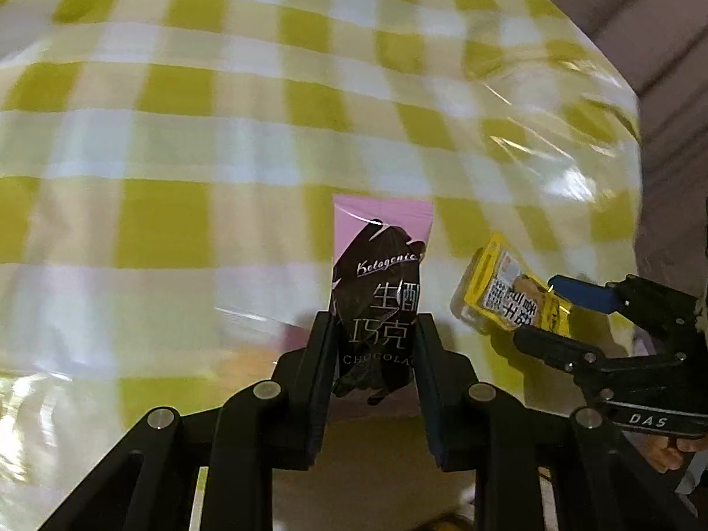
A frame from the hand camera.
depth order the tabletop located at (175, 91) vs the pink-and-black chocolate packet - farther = The tabletop.
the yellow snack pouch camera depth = 205 mm.
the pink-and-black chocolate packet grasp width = 28 mm.
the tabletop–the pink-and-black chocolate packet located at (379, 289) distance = 214 mm.
